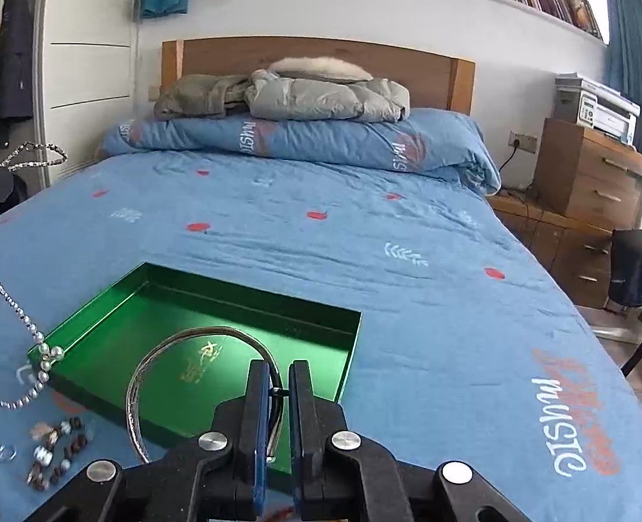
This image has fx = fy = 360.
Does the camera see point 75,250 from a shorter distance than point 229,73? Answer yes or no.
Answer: yes
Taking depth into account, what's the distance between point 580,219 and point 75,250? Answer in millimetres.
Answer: I get 1849 millimeters.
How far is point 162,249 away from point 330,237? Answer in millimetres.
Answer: Estimated: 300 millimeters.
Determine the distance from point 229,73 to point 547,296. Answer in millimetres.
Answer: Straight line: 1641 millimeters.
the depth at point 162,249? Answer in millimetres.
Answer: Looks like 551 millimeters.
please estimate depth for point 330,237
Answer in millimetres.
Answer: Close to 663 millimeters.
